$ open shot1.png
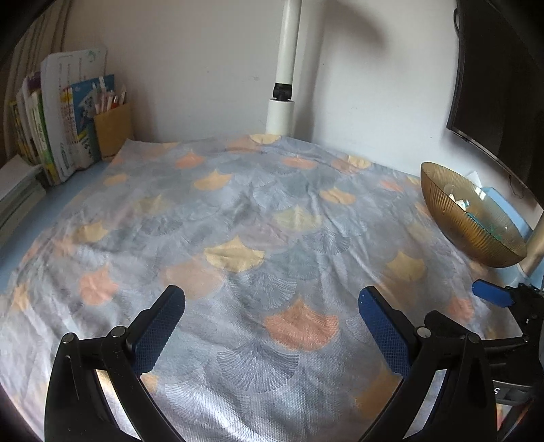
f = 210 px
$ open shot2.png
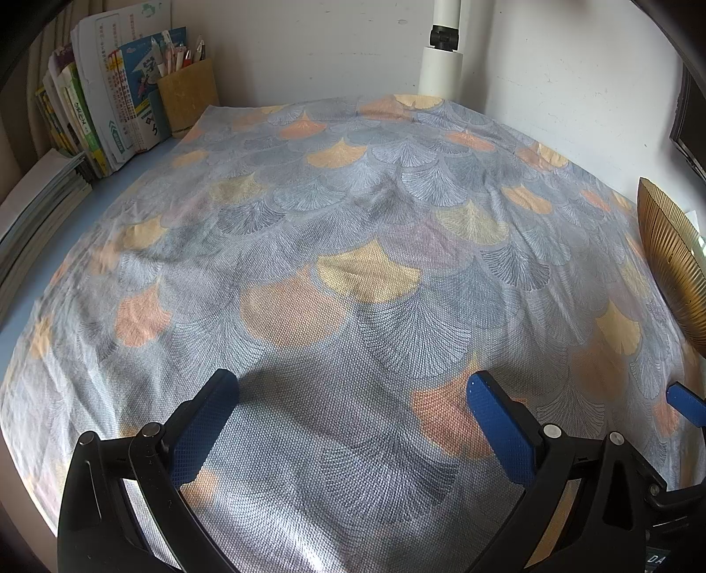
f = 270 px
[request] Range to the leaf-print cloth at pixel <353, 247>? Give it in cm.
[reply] 15.8 cm
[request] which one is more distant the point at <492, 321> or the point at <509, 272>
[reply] The point at <509, 272>
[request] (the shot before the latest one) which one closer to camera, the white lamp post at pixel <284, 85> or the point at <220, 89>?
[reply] The white lamp post at pixel <284, 85>
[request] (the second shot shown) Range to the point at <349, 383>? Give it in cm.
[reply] 11.1 cm
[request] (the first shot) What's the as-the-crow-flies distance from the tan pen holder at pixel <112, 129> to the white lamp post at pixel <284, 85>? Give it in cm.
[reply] 36.7 cm
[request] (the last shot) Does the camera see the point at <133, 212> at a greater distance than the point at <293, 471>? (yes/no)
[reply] Yes
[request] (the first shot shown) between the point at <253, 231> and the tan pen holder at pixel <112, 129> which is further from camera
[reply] The tan pen holder at pixel <112, 129>
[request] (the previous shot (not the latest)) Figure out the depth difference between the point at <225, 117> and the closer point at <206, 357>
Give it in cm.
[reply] 27.5 cm
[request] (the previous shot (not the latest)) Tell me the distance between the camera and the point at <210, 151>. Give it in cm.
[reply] 34.0 cm
